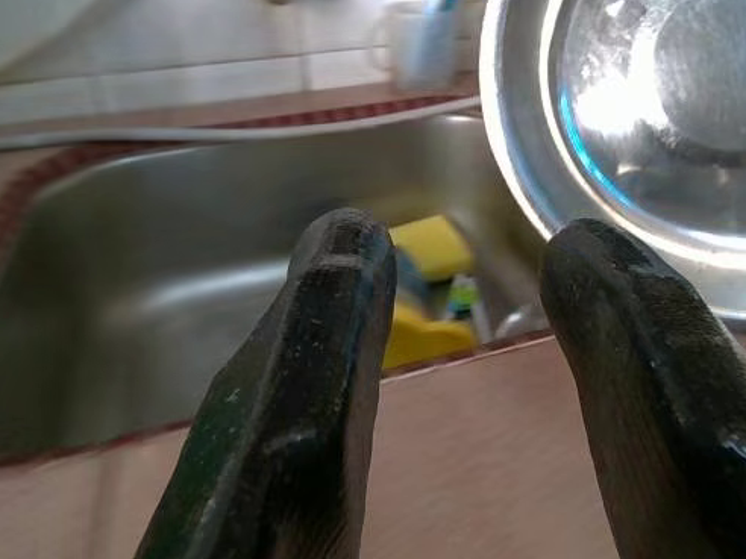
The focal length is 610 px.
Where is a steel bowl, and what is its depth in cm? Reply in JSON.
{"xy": [692, 64], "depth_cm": 17.3}
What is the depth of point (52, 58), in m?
0.52
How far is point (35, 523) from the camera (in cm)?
20.2
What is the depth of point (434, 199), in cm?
60.4
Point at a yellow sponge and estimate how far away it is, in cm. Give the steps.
Location: (432, 243)
Endpoints: (423, 219), (443, 280)
Apparent size = √((443 - 423)² + (280 - 219)²) = 64 px
True size ≈ 6.4 cm
Distance = focal length · true size / apparent size = 610 · 6.4 / 64 = 61.0 cm
